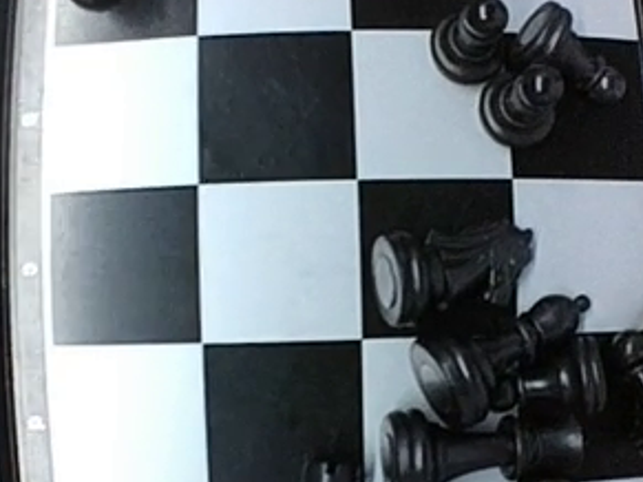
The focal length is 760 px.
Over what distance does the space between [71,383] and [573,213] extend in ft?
0.356

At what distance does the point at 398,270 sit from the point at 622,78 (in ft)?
0.208

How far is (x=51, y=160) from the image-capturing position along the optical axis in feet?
0.492

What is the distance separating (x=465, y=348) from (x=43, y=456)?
0.088 metres

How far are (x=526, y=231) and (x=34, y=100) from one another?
104 mm

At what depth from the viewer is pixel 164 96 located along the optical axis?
151 millimetres

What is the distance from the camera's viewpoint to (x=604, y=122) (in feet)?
0.499

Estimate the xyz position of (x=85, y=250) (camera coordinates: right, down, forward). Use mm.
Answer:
(-48, 2, 149)

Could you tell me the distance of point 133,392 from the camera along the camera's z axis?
0.147 m

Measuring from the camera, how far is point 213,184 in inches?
5.90

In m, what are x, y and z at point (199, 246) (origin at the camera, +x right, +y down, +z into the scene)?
(-0.024, 0.001, 0.149)

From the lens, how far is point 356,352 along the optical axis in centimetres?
14.8

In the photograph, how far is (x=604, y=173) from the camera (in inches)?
5.96

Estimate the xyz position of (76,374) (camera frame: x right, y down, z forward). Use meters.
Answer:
(-0.050, 0.027, 0.147)

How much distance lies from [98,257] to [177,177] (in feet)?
0.074

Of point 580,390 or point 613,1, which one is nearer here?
point 580,390

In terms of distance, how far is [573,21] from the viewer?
0.505ft

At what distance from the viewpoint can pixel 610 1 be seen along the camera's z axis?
15.4 cm

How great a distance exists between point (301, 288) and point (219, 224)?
21mm
